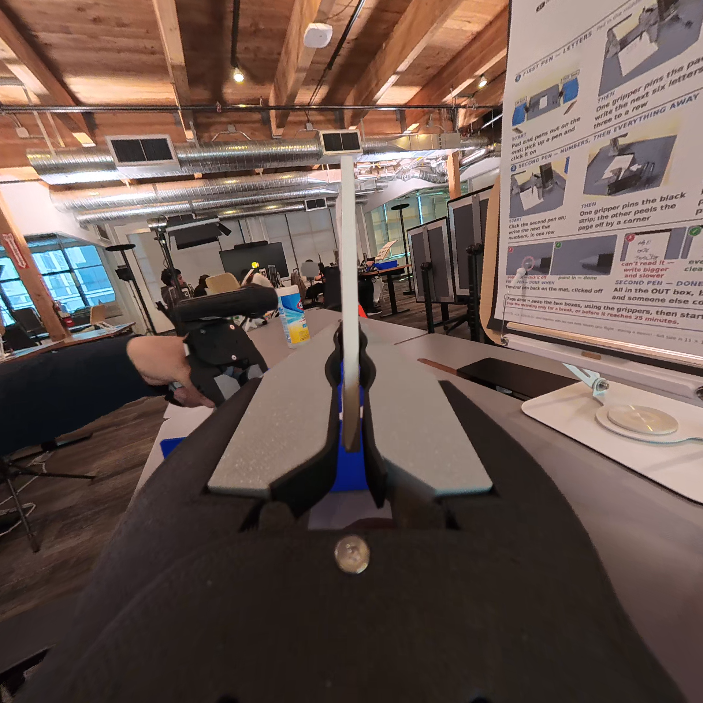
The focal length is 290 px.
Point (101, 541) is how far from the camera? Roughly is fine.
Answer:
1.37 metres
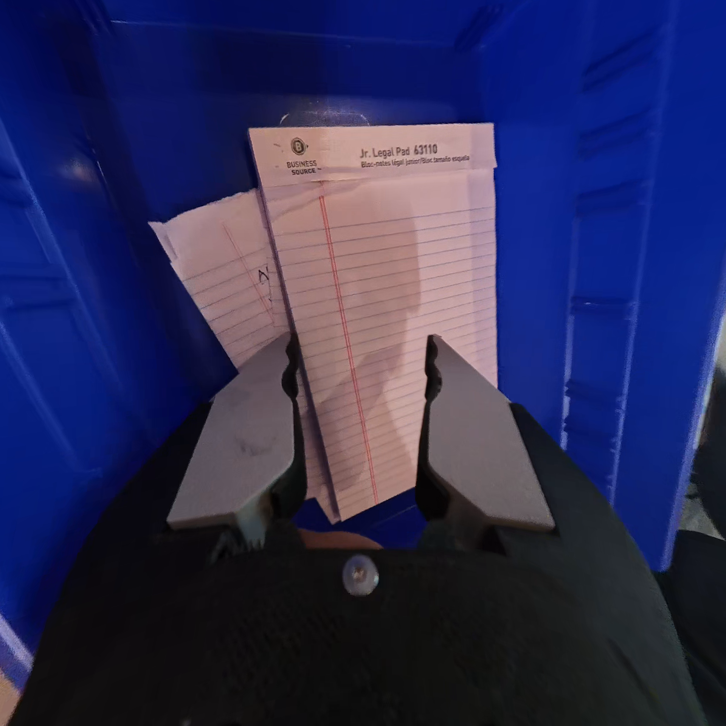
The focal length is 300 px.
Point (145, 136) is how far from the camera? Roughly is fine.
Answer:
0.11 metres
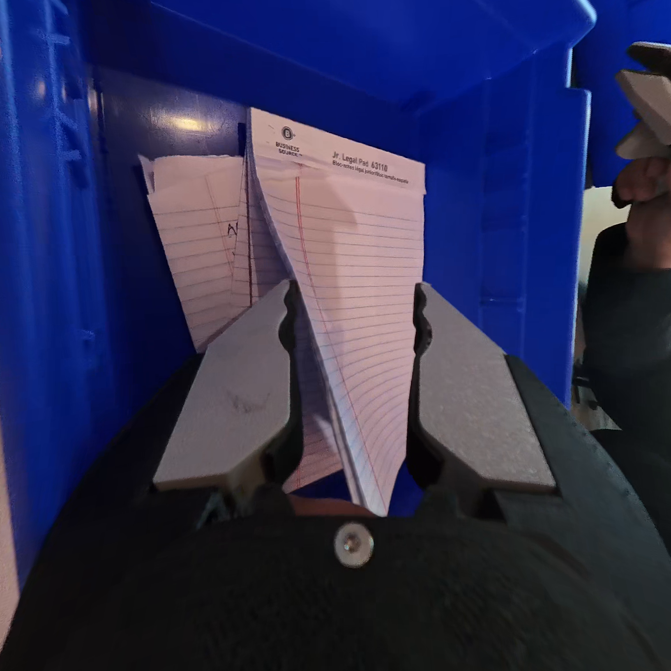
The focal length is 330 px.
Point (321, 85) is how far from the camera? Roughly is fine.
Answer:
0.17 metres
